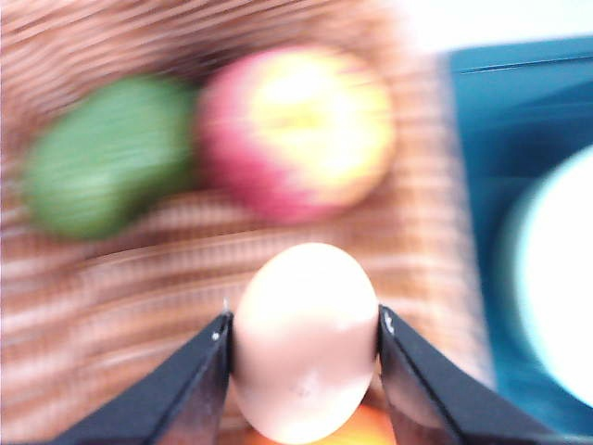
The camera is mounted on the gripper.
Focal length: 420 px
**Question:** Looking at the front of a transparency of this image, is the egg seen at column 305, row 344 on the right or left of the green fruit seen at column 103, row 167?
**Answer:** right

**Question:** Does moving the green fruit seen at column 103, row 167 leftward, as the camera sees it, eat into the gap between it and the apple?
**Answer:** no

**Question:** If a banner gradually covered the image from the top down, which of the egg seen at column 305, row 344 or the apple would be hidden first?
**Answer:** the apple

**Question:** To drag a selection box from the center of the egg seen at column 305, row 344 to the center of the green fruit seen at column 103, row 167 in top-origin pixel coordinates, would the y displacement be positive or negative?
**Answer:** negative

